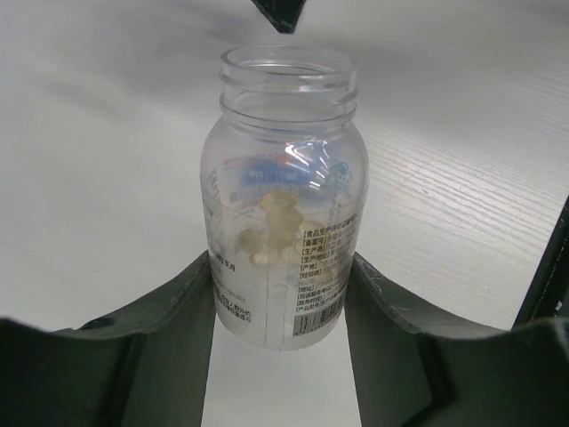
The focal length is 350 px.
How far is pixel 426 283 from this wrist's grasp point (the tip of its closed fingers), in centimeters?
17.6

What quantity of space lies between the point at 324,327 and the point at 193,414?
51mm

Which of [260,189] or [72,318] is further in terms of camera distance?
[72,318]

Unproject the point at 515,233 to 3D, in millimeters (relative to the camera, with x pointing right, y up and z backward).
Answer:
(181, -14, -274)

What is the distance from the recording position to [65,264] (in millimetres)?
326

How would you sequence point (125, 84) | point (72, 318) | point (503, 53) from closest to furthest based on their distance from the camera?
point (503, 53) < point (72, 318) < point (125, 84)

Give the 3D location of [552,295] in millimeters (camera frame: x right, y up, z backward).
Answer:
(204, -61, -265)

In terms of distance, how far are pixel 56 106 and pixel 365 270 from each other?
1.228 feet

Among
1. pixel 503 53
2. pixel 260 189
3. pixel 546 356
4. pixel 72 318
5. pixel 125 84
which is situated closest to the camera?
pixel 546 356

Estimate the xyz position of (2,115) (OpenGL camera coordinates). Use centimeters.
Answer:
(-29.8, 10.5, -35.9)

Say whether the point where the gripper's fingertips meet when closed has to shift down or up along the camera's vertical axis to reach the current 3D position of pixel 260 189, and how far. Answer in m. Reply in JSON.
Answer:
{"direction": "up", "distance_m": 0.026}

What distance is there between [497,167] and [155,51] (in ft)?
1.092

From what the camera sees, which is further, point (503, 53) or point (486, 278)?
point (503, 53)

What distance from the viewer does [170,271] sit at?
0.310 metres

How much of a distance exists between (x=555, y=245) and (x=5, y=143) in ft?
1.695

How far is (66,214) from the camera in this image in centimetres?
33.3

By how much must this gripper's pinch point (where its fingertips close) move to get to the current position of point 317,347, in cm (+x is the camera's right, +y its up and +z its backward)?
(2.7, -9.0, -13.5)

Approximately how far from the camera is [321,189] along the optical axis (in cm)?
11.5

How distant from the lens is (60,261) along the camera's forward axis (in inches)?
12.89

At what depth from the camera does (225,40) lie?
332 mm

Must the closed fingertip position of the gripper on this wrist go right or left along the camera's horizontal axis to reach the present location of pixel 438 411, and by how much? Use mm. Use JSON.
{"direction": "right", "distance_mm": 28}

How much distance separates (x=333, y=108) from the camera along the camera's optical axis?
0.404 feet

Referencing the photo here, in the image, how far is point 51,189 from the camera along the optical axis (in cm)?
33.9

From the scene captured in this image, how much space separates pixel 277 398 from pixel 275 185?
232 mm

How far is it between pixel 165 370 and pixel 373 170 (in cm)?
24.9

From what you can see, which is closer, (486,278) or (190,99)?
(486,278)

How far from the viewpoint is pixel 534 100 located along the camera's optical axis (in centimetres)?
28.5
